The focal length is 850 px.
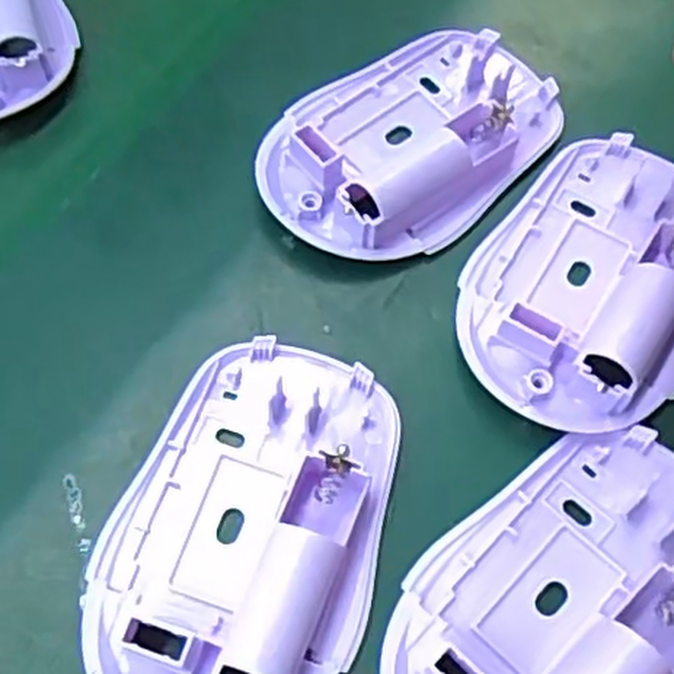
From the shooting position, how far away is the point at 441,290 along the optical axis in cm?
23.3

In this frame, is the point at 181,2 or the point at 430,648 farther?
the point at 181,2

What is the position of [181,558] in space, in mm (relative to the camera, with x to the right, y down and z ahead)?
(-36, 52, 197)

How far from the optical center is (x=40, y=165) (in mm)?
258

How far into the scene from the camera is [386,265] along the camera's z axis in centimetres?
23.6

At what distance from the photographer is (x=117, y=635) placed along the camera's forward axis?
0.186m

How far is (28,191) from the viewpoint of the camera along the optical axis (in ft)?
0.827

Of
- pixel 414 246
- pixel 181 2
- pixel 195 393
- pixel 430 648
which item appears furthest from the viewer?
pixel 181 2

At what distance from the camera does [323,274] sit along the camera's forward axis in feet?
0.781

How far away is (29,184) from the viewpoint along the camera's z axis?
10.01 inches

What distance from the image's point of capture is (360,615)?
0.633 feet

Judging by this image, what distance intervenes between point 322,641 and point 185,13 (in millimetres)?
209

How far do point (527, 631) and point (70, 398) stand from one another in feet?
0.410

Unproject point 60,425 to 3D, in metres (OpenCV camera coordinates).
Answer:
(-0.069, 0.022, 0.213)

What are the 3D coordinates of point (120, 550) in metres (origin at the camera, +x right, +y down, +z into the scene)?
(-0.050, 0.050, 0.197)

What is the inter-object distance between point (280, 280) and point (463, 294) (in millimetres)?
50

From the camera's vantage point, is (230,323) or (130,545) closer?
(130,545)

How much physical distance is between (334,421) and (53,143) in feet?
0.416

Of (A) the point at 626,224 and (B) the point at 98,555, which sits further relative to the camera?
(A) the point at 626,224

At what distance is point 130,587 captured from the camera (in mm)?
192

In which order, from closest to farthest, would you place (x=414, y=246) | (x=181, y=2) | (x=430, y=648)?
(x=430, y=648) → (x=414, y=246) → (x=181, y=2)

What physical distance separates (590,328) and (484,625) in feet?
0.272

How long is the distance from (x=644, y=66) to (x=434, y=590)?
0.903 feet
